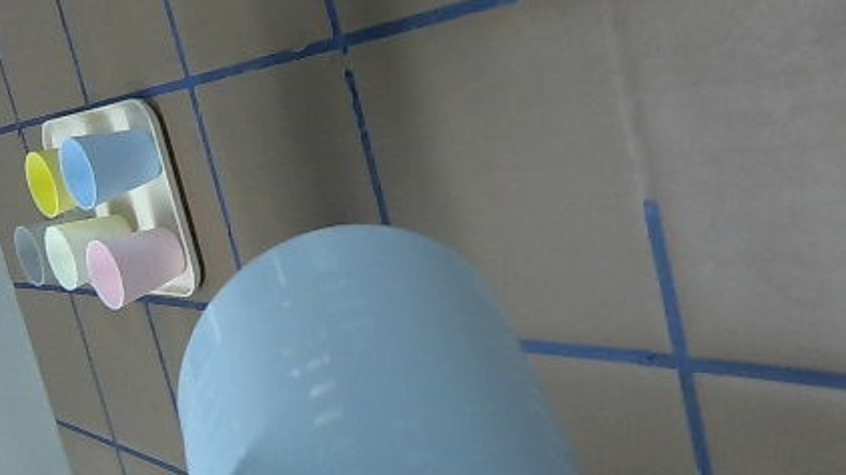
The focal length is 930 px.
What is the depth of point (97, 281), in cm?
98.1
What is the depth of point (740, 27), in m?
0.471
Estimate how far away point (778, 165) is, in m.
0.478
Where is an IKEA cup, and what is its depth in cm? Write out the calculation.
Location: (105, 165)
Opposite edges: (65, 177), (158, 153)
Apparent size = √((158 - 65)² + (177 - 153)²) = 96 px
Physical size ≈ 9.6 cm
Distance = focal length × physical size / apparent size = 930 × 9.6 / 96 = 93.0 cm
